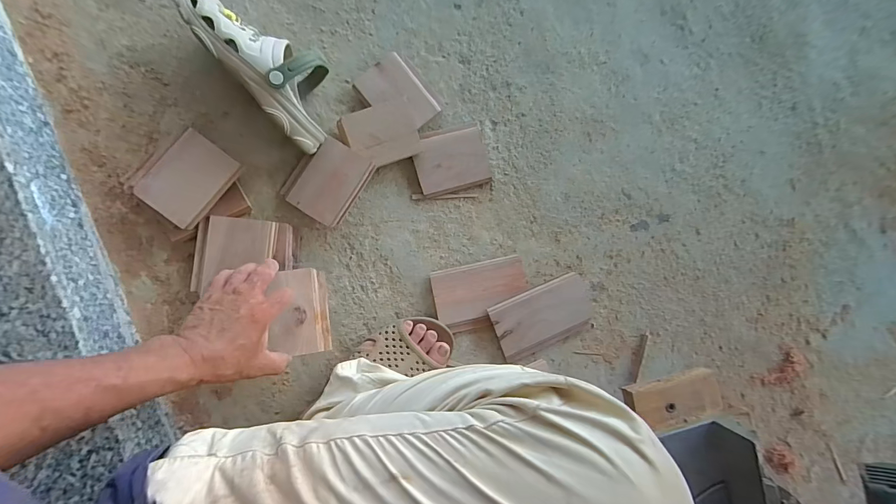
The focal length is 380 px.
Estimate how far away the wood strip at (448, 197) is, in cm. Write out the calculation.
Endpoints: (410, 197), (478, 196)
Physical size ≈ 10.7 cm
Size in the image = √((478 - 410)² + (197 - 196)²) = 68 px
Distance from the camera = focal length × physical size / size in the image = 380 × 10.7 / 68 = 59.8 cm
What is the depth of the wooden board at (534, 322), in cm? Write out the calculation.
Endpoints: (496, 335), (589, 293)
Physical size ≈ 16.5 cm
Size in the image = √((589 - 496)² + (335 - 293)²) = 102 px
Distance from the camera = focal length × physical size / size in the image = 380 × 16.5 / 102 = 61.5 cm
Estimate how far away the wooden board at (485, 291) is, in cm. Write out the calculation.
Endpoints: (434, 303), (528, 284)
Physical size ≈ 15.3 cm
Size in the image = √((528 - 434)² + (303 - 284)²) = 96 px
Distance from the camera = focal length × physical size / size in the image = 380 × 15.3 / 96 = 60.6 cm
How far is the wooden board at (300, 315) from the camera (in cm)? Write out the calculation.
Endpoints: (300, 268), (300, 355)
Physical size ≈ 11.7 cm
Size in the image = 355 - 268 = 87 px
Distance from the camera = focal length × physical size / size in the image = 380 × 11.7 / 87 = 51.1 cm
